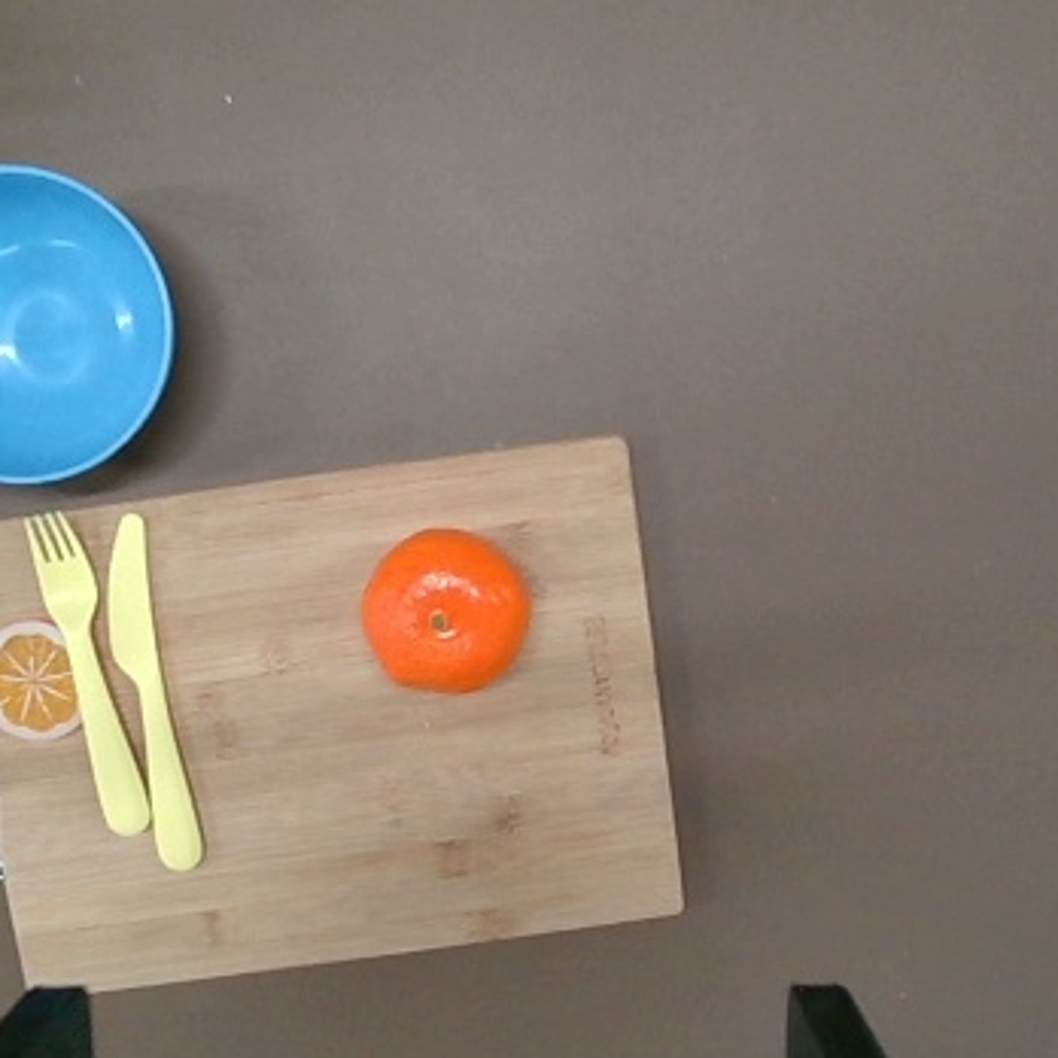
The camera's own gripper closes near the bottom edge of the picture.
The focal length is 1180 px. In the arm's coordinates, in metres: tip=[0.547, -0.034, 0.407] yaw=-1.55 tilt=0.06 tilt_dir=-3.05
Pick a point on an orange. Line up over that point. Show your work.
Orange: pixel (442, 612)
Where the gripper would land: (489, 590)
Error right in the picture ≈ -0.020 m
Error up in the picture ≈ -0.009 m
Picture right, in the arm's axes = (cos(yaw), sin(yaw)) = (cos(-1.55), sin(-1.55)) = (0.021, -1.000)
Picture up, in the arm's axes = (-sin(yaw), cos(yaw)) = (1.000, 0.021)
Move = error right × picture right + error up × picture up = -0.020 × (0.021, -1.000) + (-0.009) × (1.000, 0.021) = (-0.009, 0.020) m
Target = tip + move = (0.547, -0.034) + (-0.009, 0.020) = (0.538, -0.014) m
Distance to move = √((-0.009)² + 0.020²) = 0.022 m
Lined up before moving (within 0.02 m)? 0.022 ≥ 0.02, so no
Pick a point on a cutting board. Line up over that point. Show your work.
Cutting board: pixel (381, 819)
Where the gripper would land: (489, 590)
Error right in the picture ≈ -0.057 m
Error up in the picture ≈ -0.121 m
Picture right, in the arm's axes = (cos(yaw), sin(yaw)) = (cos(-1.55), sin(-1.55)) = (0.021, -1.000)
Picture up, in the arm's axes = (-sin(yaw), cos(yaw)) = (1.000, 0.021)
Move = error right × picture right + error up × picture up = -0.057 × (0.021, -1.000) + (-0.121) × (1.000, 0.021) = (-0.122, 0.054) m
Target = tip + move = (0.547, -0.034) + (-0.122, 0.054) = (0.425, 0.020) m
Distance to move = √((-0.122)² + 0.054²) = 0.133 m
Lined up before moving (within 0.02 m)? 0.133 ≥ 0.02, so no
